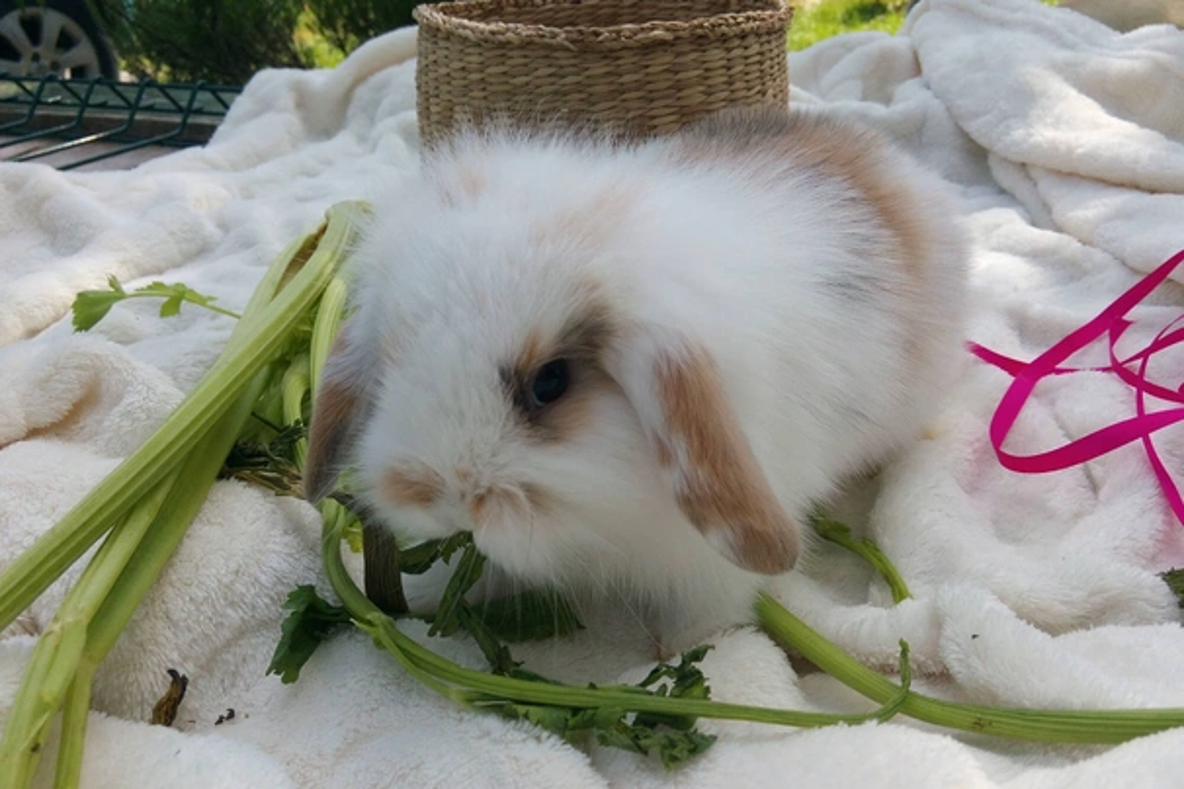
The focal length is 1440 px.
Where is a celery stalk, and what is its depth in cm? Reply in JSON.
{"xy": [542, 690], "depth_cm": 34.7}
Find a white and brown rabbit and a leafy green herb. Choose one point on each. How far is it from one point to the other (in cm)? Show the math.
White and brown rabbit: pixel (641, 352), depth ≈ 34.0 cm
Leafy green herb: pixel (637, 725), depth ≈ 34.8 cm
Difference in the image plane ≈ 9.0 cm
Depth difference = 34.8 − 34.0 = 0.8 cm
Straight-line distance = √(difference in the image plane² + depth difference²) = √(9.0² + 0.8²) = 9.0 cm
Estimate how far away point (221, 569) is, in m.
0.40
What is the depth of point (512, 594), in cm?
40.0
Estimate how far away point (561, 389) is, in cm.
34.7
